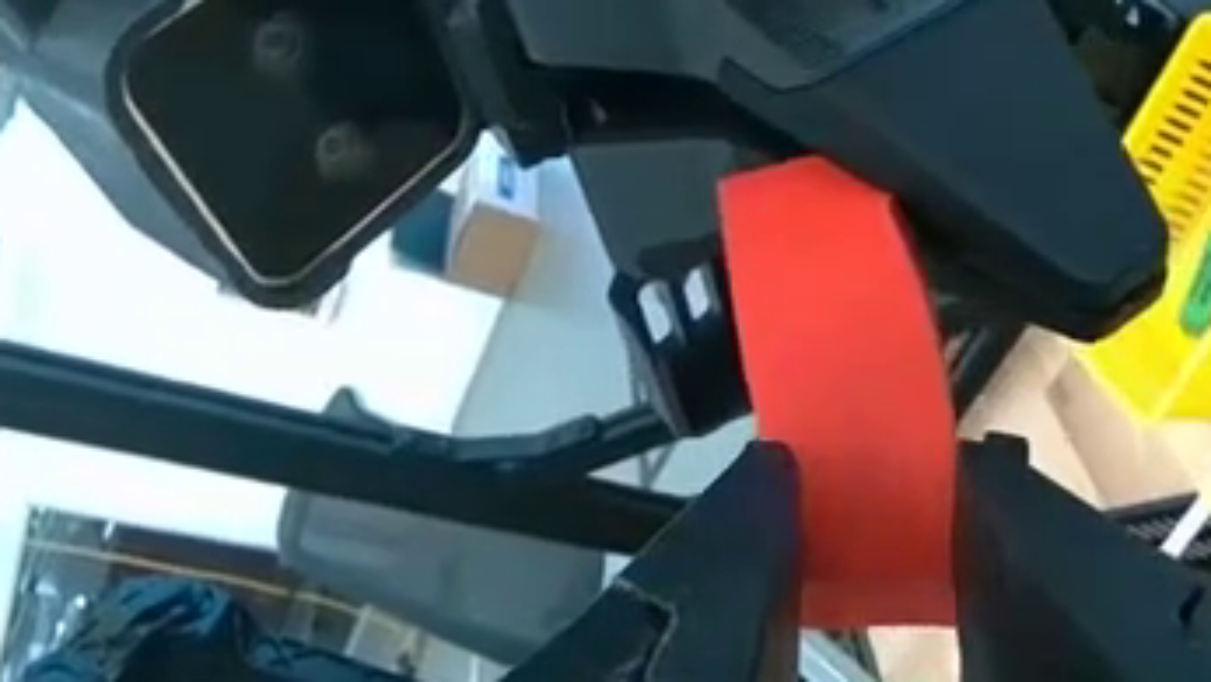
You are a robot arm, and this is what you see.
the red eraser measured width: 2 centimeters.
the red eraser long side: 5 centimeters.
